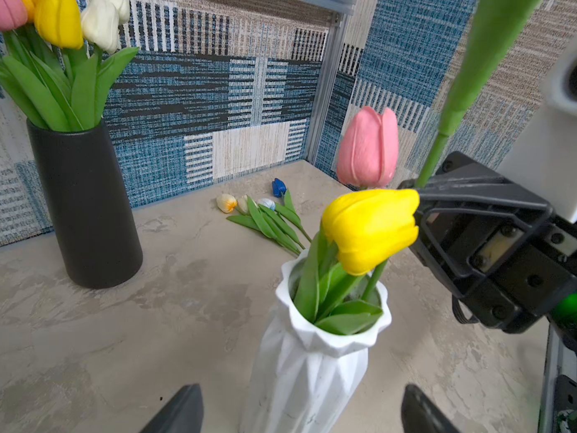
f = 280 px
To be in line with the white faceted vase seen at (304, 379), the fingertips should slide 0.5 cm right.
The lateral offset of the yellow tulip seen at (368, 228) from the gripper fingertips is 3.1 cm right.
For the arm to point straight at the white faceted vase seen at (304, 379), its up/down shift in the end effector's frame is 5.7 cm down.
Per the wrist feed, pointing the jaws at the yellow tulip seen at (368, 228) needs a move up.
